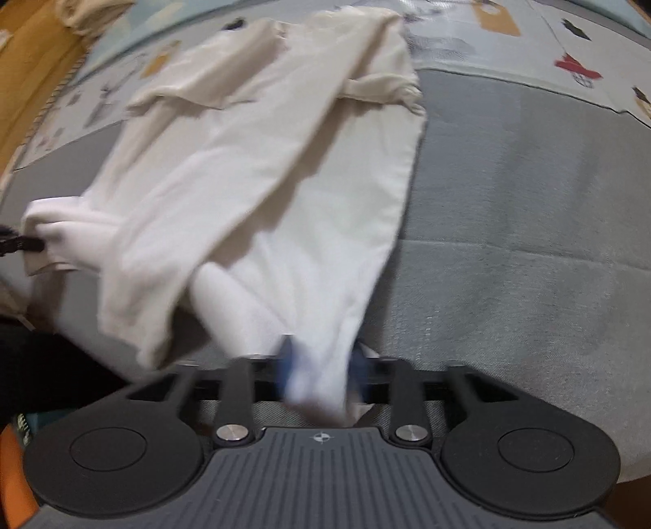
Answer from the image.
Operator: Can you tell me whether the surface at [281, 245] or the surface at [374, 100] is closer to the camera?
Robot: the surface at [281, 245]
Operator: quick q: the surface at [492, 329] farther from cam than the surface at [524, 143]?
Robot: no
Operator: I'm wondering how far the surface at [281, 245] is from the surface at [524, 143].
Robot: 221mm
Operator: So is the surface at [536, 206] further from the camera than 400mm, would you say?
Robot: no
